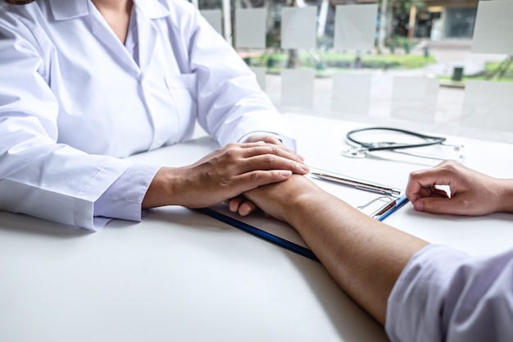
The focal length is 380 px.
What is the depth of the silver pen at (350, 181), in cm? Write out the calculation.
Edges: (310, 173), (401, 194)
Physical size across the line of sight ≈ 17.1 cm
Apparent size = √((401 − 310)² + (194 − 173)²) = 93 px
Depth = focal length × physical size / apparent size = 380 × 17.1 / 93 = 69.9 cm
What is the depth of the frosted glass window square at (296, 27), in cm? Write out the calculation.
Edges: (298, 7), (298, 48)
Physical size across the line of sight ≈ 14.7 cm
Apparent size = 48 − 7 = 41 px
Depth = focal length × physical size / apparent size = 380 × 14.7 / 41 = 136.2 cm
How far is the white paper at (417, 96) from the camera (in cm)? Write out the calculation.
Edges: (391, 98), (437, 98)
Physical size across the line of sight ≈ 14.2 cm
Apparent size = 437 − 391 = 46 px
Depth = focal length × physical size / apparent size = 380 × 14.2 / 46 = 117.3 cm
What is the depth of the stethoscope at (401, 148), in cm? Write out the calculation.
Edges: (346, 144), (462, 146)
Physical size across the line of sight ≈ 27.2 cm
Apparent size = √((462 − 346)² + (146 − 144)²) = 116 px
Depth = focal length × physical size / apparent size = 380 × 27.2 / 116 = 89.1 cm
